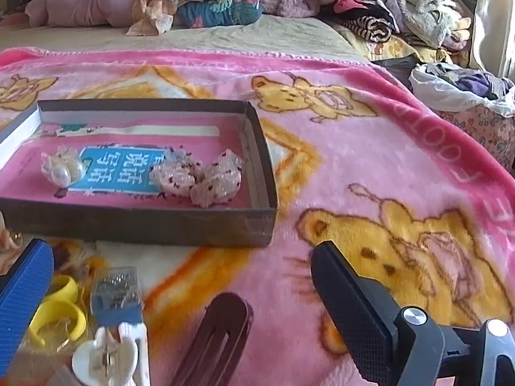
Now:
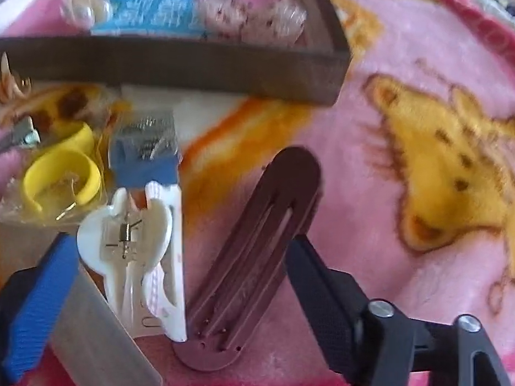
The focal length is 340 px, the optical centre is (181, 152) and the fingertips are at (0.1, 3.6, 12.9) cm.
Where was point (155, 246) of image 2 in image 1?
[128, 367]
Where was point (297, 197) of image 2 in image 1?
[230, 329]
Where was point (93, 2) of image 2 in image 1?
[68, 164]
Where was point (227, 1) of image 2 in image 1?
[178, 165]
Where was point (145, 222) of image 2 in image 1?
[119, 351]
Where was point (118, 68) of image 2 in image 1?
[92, 228]
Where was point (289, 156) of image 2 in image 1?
[223, 300]
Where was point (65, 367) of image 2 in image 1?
out of view
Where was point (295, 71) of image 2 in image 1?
[233, 225]
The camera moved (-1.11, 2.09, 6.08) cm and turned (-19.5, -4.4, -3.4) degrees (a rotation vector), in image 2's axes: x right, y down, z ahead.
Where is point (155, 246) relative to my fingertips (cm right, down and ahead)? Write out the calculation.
Match in image 1: (128, 367)
Lens distortion: too large to triangulate
Depth ≈ 11.7 cm
Right of the camera = (x - centre x) · depth / focal length = (155 - 181) · 11.7 / 340 = -0.9 cm
Down from the camera = (y - centre y) · depth / focal length = (246 - 152) · 11.7 / 340 = 3.2 cm
From the fingertips = (right, down, depth) - fingertips = (-0.9, 3.2, 11.7) - (0.1, 3.6, 12.9) = (-1.0, -0.4, -1.2) cm
If I closed now, would that point be between the fingertips? yes
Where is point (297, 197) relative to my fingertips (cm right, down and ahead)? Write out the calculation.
Match in image 1: (230, 329)
Lens distortion: significant, but it mostly cancels in the depth
Without the rotation = (230, 329) rotated by (19.5, 4.4, 3.4) degrees = (244, 204)
Shift in x = 244 - 297 = -53 px
Pixels from centre = 244 - 181 = 63 px
Depth = (focal length · move right - pixels from centre · move ahead) / shift = (340 · (-1.11) - 63 · 6.08) / (-53) = (-377.4 - 383.04) / (-53) = -760.44 / (-53) = 14.3 cm
Right of the camera ≈ 5.1 cm
Down from the camera ≈ 2.0 cm
From the fingertips = (right, down, depth) - fingertips = (5.1, 2.0, 14.3) - (0.1, 3.6, 12.9) = (5.0, -1.6, 1.4) cm
If I closed now, would that point be between the fingertips? no
